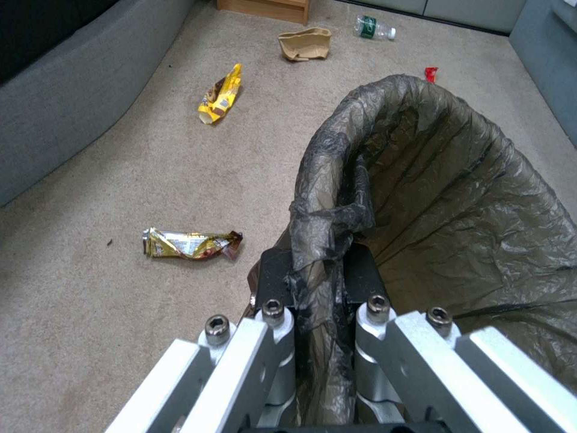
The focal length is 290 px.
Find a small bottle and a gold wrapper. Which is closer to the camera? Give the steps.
Small bottle: at (367, 27), depth ~ 117.7 cm
Gold wrapper: at (161, 244), depth ~ 54.8 cm
Comparison: 54.8 < 117.7
Closer to the camera: gold wrapper
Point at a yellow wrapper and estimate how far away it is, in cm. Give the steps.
Pixel: (219, 98)
Endpoints: (202, 121), (242, 67)
Span in the image = sqrt((242 - 202)**2 + (121 - 67)**2) = 67 px
Actual span ~ 18.1 cm
Distance from the camera = focal length * actual span / span in the image = 290 * 18.1 / 67 = 78.3 cm
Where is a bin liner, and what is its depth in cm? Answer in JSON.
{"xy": [407, 175], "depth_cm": 20.1}
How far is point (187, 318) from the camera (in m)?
0.51
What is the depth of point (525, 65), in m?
1.20
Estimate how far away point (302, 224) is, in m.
0.13
